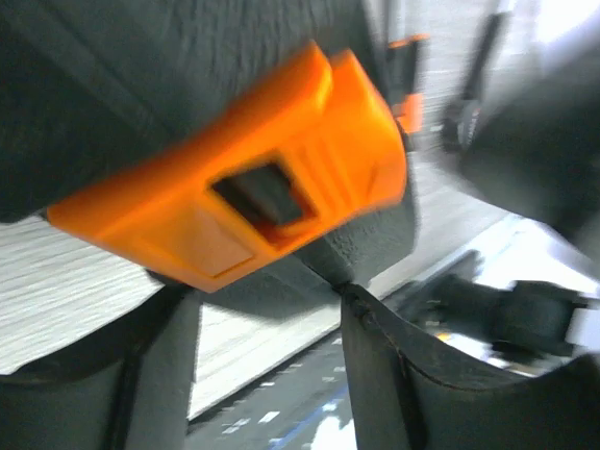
quick q: point (321, 365) under 200 millimeters from the cam? Return JSON.
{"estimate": false}
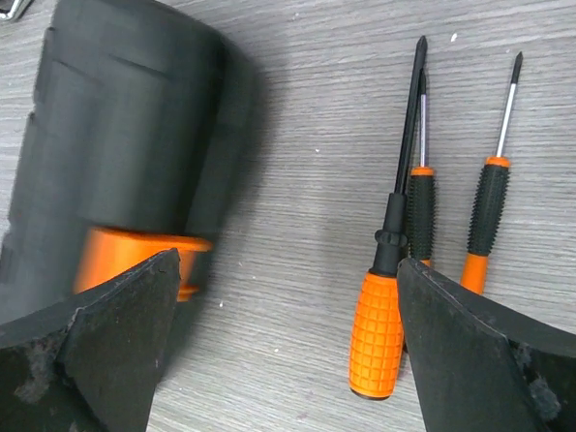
quick q: point (533, 397) under 200 millimeters from the cam? Return JSON.
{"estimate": true}
